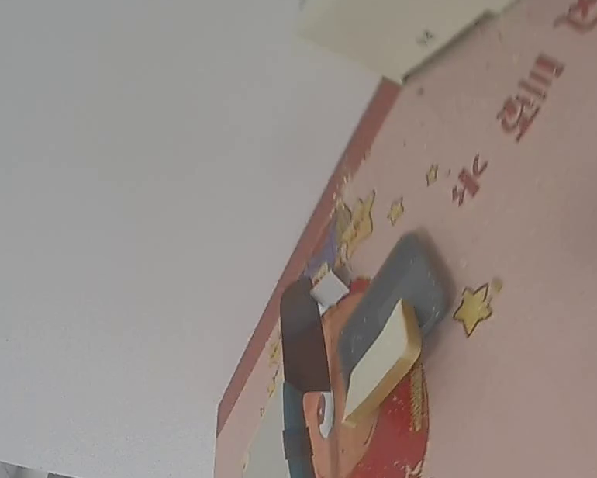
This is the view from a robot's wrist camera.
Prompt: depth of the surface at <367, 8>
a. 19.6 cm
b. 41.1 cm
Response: b. 41.1 cm

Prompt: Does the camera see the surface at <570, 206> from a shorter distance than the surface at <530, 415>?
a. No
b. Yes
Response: a. No

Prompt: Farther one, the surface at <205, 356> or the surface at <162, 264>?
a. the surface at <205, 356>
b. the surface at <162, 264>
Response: a. the surface at <205, 356>

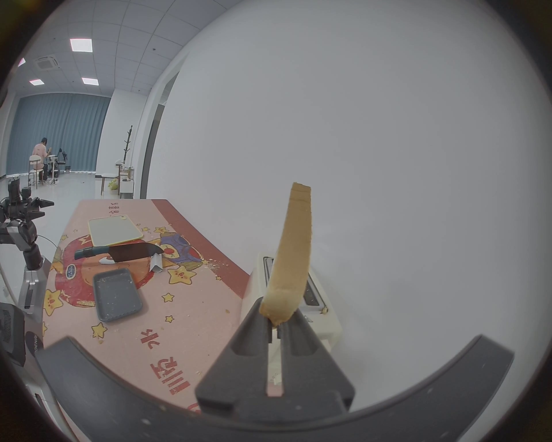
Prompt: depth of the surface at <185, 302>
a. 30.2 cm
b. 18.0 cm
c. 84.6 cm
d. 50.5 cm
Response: a. 30.2 cm

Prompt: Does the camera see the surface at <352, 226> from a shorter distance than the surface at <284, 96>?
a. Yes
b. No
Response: a. Yes

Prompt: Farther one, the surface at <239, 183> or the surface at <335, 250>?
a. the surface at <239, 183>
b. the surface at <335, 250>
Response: a. the surface at <239, 183>

